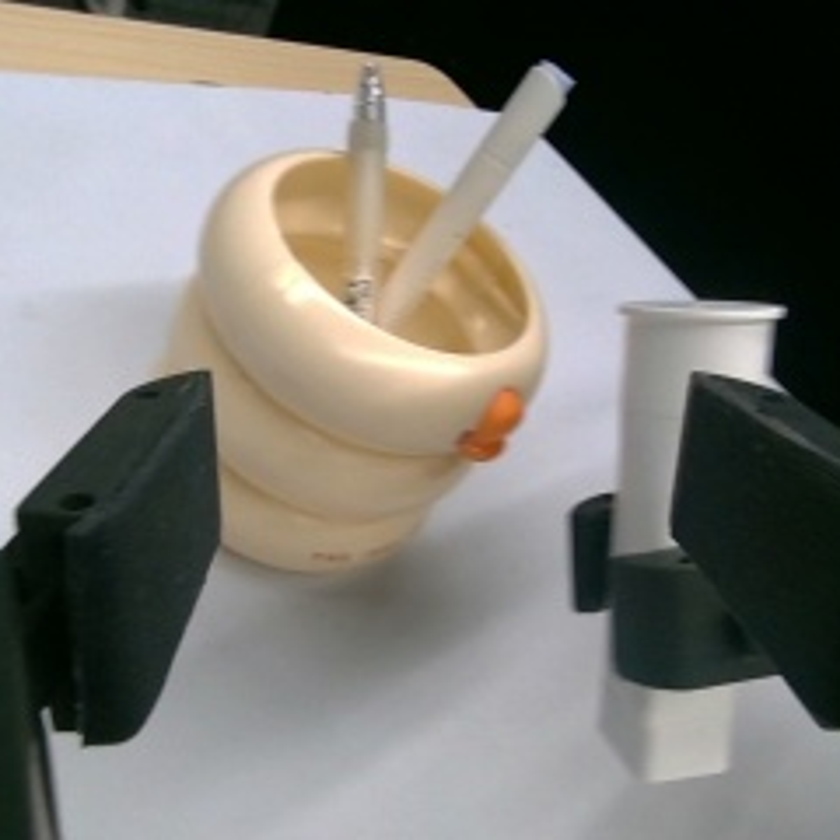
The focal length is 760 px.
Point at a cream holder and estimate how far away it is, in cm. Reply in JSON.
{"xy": [358, 411], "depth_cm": 17.7}
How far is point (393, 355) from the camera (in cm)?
17.6
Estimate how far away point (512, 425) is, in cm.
19.3
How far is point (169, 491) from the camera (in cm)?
8.7
